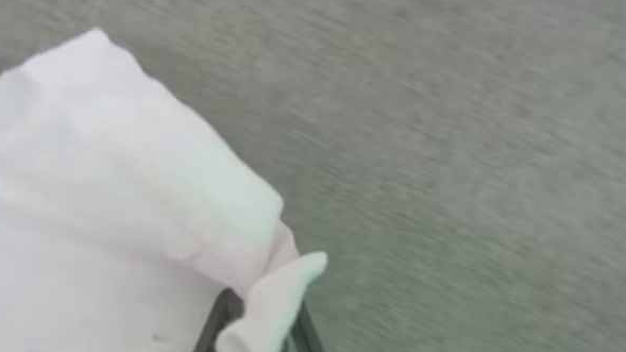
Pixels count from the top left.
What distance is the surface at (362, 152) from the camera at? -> 5.5 in
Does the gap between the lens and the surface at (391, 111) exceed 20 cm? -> no
